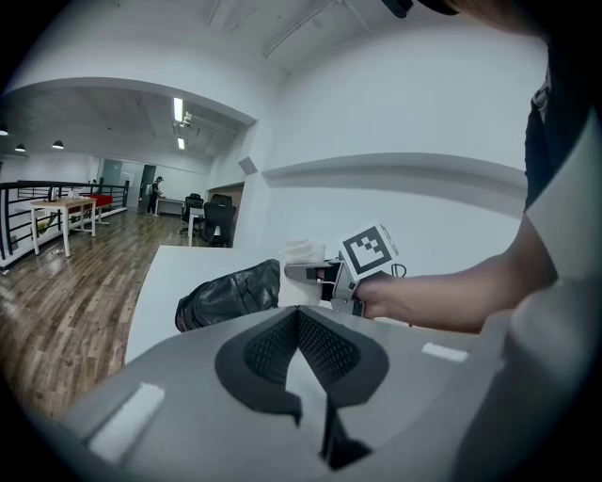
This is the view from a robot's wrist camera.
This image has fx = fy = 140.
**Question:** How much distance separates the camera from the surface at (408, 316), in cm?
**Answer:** about 15.2 centimeters

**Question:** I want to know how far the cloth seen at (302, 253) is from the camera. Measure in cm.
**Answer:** about 26.7 centimeters

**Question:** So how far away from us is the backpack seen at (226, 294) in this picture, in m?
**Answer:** about 0.370 meters

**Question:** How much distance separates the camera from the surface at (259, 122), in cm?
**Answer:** about 141.2 centimeters

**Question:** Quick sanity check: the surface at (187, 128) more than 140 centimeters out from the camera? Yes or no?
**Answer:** yes

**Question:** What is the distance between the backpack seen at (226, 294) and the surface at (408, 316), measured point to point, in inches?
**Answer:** about 16.6 inches

